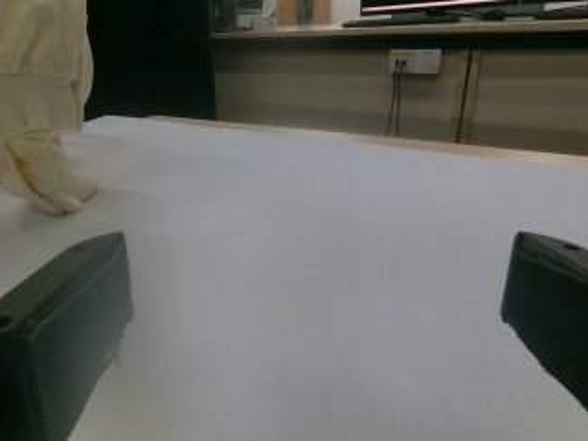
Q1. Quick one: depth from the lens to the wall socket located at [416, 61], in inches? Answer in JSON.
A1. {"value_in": 53.3}

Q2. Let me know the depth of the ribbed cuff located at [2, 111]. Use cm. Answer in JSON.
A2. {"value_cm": 25.3}

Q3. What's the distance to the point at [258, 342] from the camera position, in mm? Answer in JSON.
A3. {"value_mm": 202}

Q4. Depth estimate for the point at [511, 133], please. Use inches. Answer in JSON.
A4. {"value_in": 53.9}

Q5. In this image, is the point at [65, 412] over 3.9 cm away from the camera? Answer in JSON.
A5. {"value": true}

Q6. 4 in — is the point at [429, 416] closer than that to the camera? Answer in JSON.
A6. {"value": false}

